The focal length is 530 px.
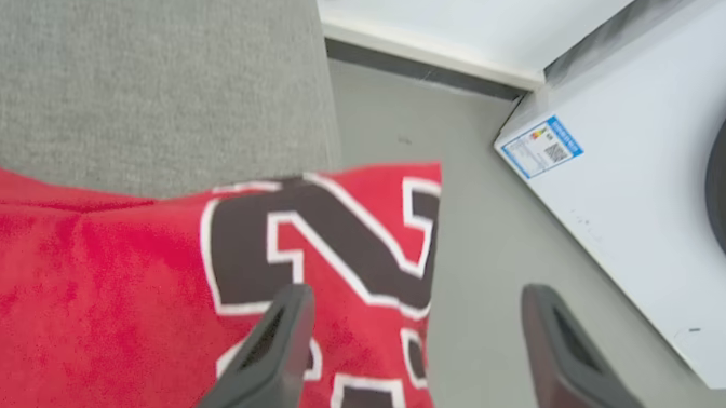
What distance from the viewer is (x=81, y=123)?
192 millimetres

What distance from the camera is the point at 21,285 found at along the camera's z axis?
0.162 m

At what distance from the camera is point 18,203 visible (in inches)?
6.79

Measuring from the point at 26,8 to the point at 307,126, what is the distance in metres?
0.107

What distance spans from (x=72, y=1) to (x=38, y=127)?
52mm

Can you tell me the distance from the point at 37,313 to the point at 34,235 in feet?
0.085

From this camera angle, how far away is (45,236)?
0.170 m

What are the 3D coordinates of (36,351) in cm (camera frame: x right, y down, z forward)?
(-9.5, 4.3, 15.7)

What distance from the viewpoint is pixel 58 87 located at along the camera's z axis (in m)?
0.193

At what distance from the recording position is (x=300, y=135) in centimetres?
23.9

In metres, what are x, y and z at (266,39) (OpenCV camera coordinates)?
(-0.042, -0.072, 0.248)

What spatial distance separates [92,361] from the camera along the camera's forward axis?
160 millimetres

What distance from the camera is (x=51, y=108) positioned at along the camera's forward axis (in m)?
0.189

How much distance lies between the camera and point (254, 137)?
22.6 centimetres

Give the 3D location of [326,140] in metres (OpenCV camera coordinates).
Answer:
(-0.016, -0.028, 0.247)
